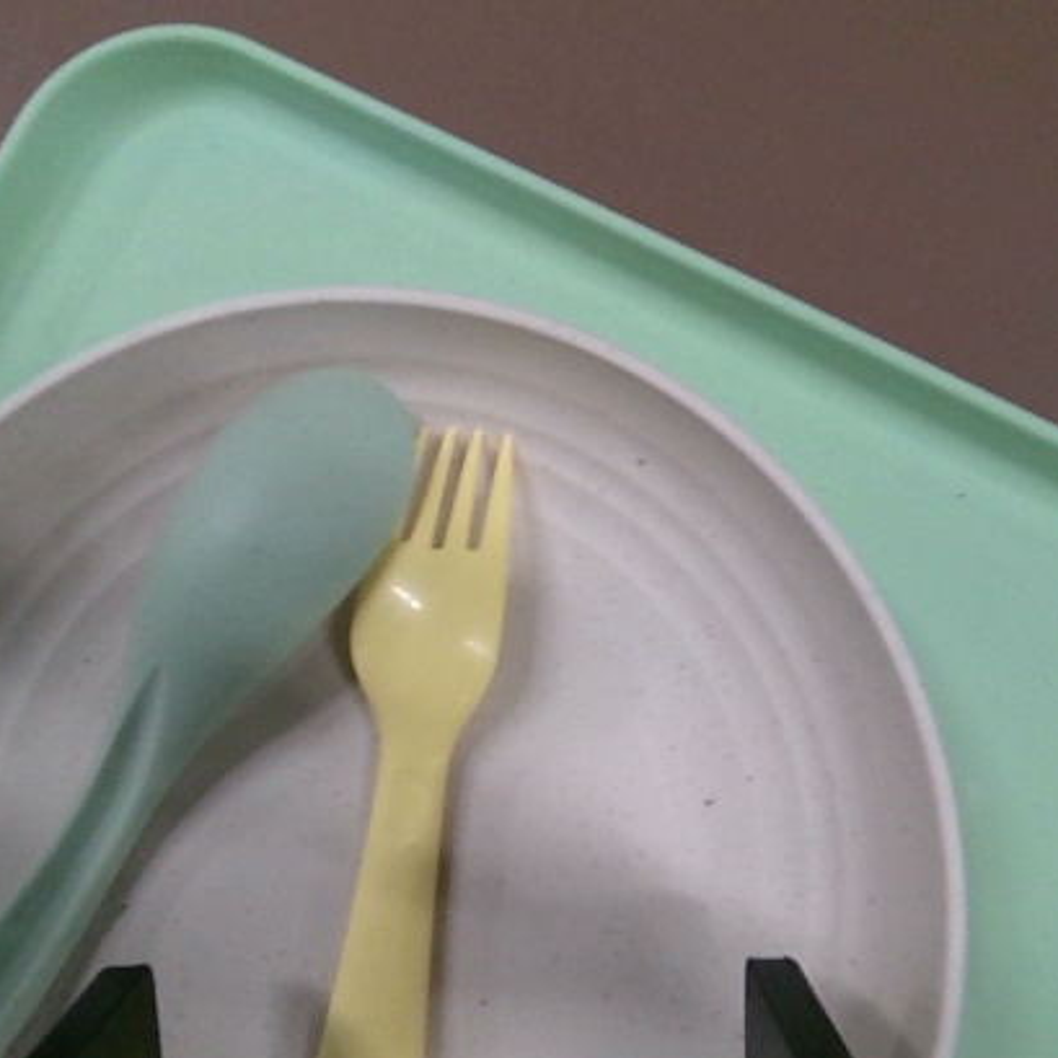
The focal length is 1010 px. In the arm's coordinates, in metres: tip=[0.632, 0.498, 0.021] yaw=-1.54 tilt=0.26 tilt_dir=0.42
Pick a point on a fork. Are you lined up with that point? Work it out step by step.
Fork: pixel (425, 635)
Spot straight below the gripper: (466, 972)
Gap right in the picture ≈ -0.004 m
Gap up in the picture ≈ 0.059 m
Picture right, in the arm's axes = (cos(yaw), sin(yaw)) = (cos(-1.54), sin(-1.54)) = (0.031, -1.000)
Picture up, in the arm's axes = (-sin(yaw), cos(yaw)) = (1.000, 0.031)
Move = gap right · picture right + gap up · picture up = -0.004 · (0.031, -1.000) + 0.059 · (1.000, 0.031) = (0.059, 0.006) m
Goal = tip + move = (0.632, 0.498) + (0.059, 0.006) = (0.691, 0.504) m
Length of the move = √(0.059² + 0.006²) = 0.059 m
Lined up (within 0.02 m)? 0.059 ≥ 0.02, so no
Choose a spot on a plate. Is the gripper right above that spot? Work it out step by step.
Plate: pixel (702, 787)
Spot straight below the gripper: (466, 972)
Gap right in the picture ≈ 0.043 m
Gap up in the picture ≈ 0.032 m
Picture right, in the arm's axes = (cos(yaw), sin(yaw)) = (cos(-1.54), sin(-1.54)) = (0.031, -1.000)
Picture up, in the arm's axes = (-sin(yaw), cos(yaw)) = (1.000, 0.031)
Move = gap right · picture right + gap up · picture up = 0.043 · (0.031, -1.000) + 0.032 · (1.000, 0.031) = (0.033, -0.042) m
Goal = tip + move = (0.632, 0.498) + (0.033, -0.042) = (0.665, 0.456) m
Length of the move = √(0.033² + (-0.042)²) = 0.053 m
Lined up (within 0.02 m)? 0.053 ≥ 0.02, so no
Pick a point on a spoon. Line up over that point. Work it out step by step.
Spoon: pixel (293, 503)
Spot straight below the gripper: (466, 972)
Gap right in the picture ≈ -0.024 m
Gap up in the picture ≈ 0.080 m
Picture right, in the arm's axes = (cos(yaw), sin(yaw)) = (cos(-1.54), sin(-1.54)) = (0.031, -1.000)
Picture up, in the arm's axes = (-sin(yaw), cos(yaw)) = (1.000, 0.031)
Move = gap right · picture right + gap up · picture up = -0.024 · (0.031, -1.000) + 0.080 · (1.000, 0.031) = (0.079, 0.026) m
Goal = tip + move = (0.632, 0.498) + (0.079, 0.026) = (0.711, 0.524) m
Length of the move = √(0.079² + 0.026²) = 0.083 m
Lined up to begin with (within 0.02 m)? 0.083 ≥ 0.02, so no
